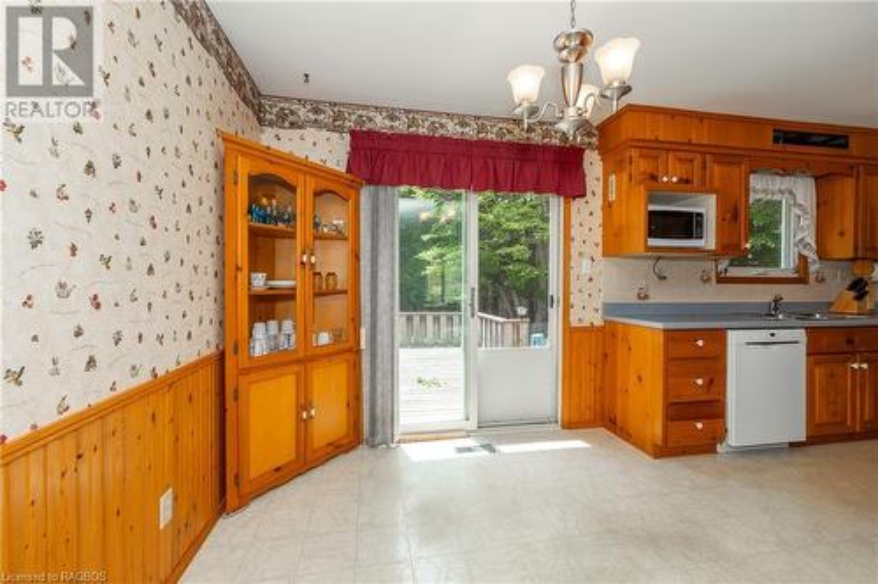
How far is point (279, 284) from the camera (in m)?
2.58
